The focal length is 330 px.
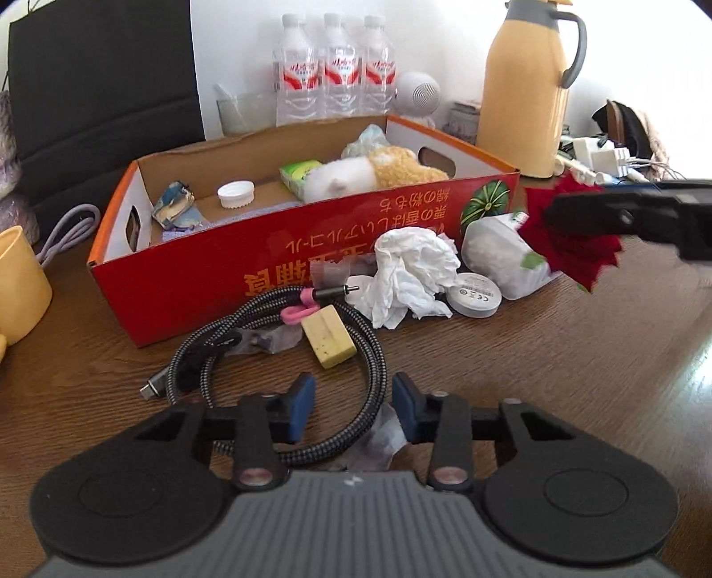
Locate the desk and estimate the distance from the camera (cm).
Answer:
(556, 365), 18.5 cm

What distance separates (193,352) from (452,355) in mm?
153

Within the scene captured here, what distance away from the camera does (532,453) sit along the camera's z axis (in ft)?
0.20

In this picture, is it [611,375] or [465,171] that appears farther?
[465,171]

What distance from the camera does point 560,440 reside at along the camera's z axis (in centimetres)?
6.3

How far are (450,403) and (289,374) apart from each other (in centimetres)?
11.1

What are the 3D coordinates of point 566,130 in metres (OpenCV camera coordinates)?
(0.565, -0.444, 0.671)

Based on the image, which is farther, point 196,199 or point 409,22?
point 409,22

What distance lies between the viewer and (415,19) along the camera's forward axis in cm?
41.6

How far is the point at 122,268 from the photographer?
0.492 ft

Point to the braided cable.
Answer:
(285,351)

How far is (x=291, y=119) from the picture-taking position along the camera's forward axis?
42.1 cm

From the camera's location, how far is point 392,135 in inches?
15.82

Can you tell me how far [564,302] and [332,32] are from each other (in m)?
0.46

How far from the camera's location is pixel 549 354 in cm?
19.2

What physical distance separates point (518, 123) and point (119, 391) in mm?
554

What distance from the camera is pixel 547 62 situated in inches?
12.72

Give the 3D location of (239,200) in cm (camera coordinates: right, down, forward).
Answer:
(-12.2, -10.3, 32.9)
